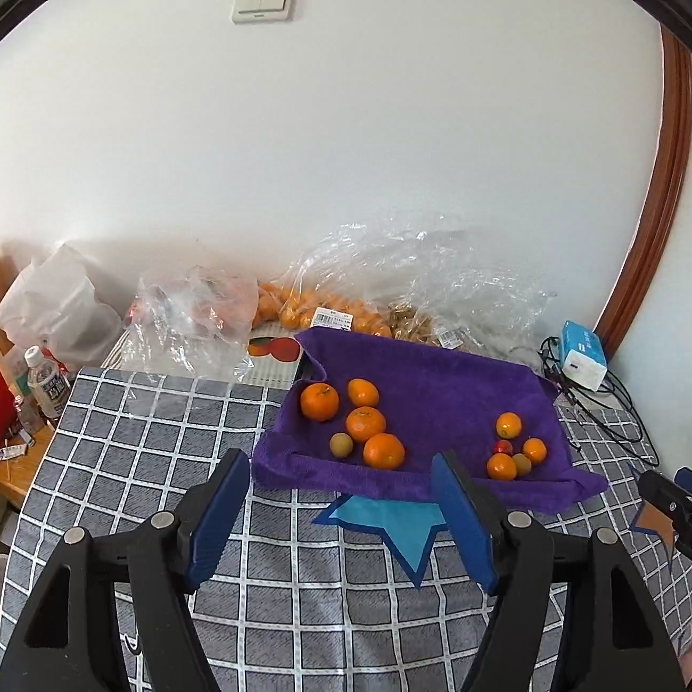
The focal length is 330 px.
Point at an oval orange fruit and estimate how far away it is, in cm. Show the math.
Pixel: (318, 402)
Endpoints: (299, 402), (338, 402)
Span in the image = 338 - 299 = 39 px
Actual span ≈ 4.0 cm
Depth = focal length × actual span / span in the image = 330 × 4.0 / 39 = 33.8 cm
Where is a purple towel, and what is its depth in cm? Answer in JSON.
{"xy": [442, 400], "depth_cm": 40.3}
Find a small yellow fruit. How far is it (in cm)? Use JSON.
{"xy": [341, 445], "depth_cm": 31.2}
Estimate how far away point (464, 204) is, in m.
0.45
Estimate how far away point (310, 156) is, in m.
0.41
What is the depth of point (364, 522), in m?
0.28
